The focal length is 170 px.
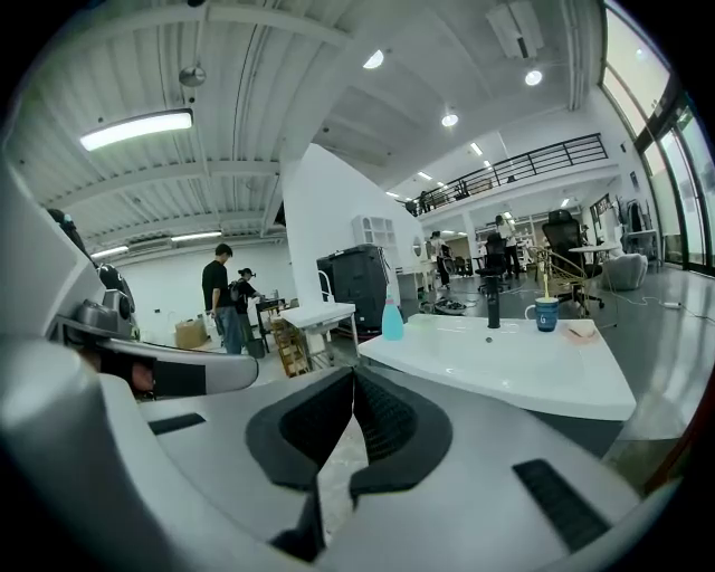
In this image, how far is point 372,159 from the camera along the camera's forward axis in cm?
625.9

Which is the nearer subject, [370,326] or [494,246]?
[370,326]

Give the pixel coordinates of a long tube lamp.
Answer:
[135, 129]

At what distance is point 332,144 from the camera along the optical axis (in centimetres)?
501.2

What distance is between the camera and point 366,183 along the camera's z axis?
140.84 inches

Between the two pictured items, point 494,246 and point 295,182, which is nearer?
point 295,182

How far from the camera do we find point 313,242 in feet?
6.094

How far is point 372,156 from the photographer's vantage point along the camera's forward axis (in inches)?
241.29

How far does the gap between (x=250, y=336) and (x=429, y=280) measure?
13.512 feet

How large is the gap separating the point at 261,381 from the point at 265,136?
290.6cm

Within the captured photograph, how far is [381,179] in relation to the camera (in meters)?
7.020

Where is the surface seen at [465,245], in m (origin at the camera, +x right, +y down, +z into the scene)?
(4.394, -1.516, 5.995)

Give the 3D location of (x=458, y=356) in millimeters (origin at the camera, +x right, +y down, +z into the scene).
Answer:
(261, 188, 370)

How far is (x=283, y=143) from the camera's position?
1.705m

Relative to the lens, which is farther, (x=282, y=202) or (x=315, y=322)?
(x=282, y=202)

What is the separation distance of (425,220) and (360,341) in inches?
225.93

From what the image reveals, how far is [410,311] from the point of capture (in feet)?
8.442

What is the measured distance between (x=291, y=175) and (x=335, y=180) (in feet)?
5.108
